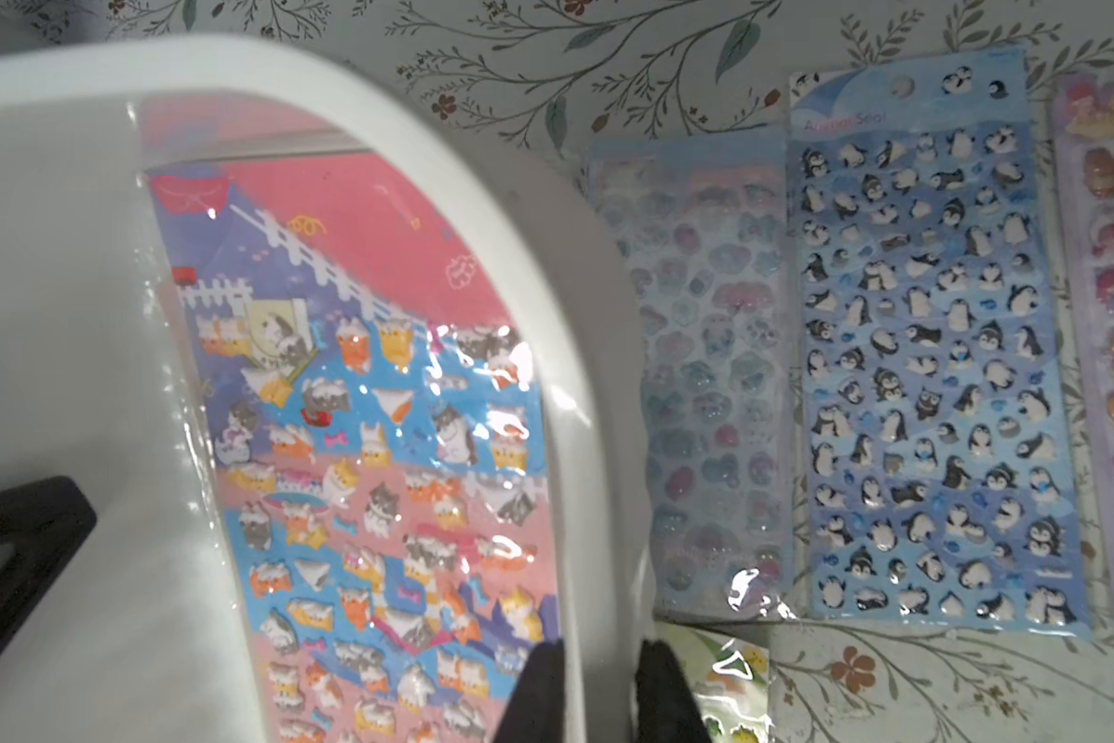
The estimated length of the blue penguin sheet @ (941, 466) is 21.9 centimeters.
